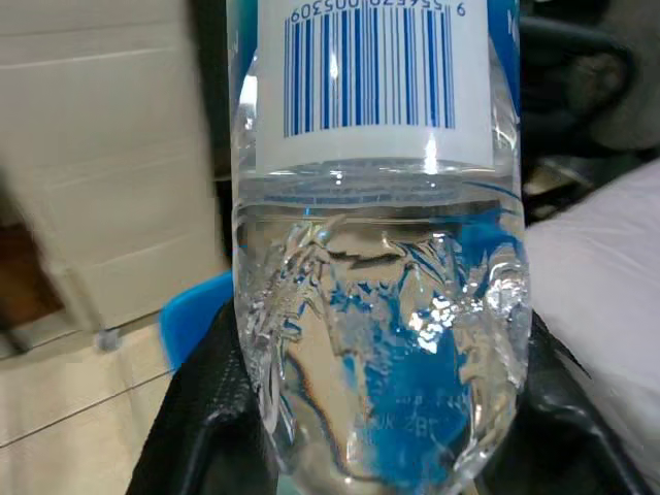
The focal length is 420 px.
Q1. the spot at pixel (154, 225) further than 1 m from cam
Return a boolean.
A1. False

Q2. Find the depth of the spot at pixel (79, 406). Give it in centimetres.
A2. The depth is 81.1 cm.

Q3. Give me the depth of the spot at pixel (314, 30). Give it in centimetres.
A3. 6.2 cm or so.

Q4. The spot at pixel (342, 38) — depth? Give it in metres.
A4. Roughly 0.061 m.

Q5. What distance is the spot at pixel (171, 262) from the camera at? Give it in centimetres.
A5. It's about 87.0 cm away.

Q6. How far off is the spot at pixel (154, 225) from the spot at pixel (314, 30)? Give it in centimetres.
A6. Straight line: 81.4 cm.

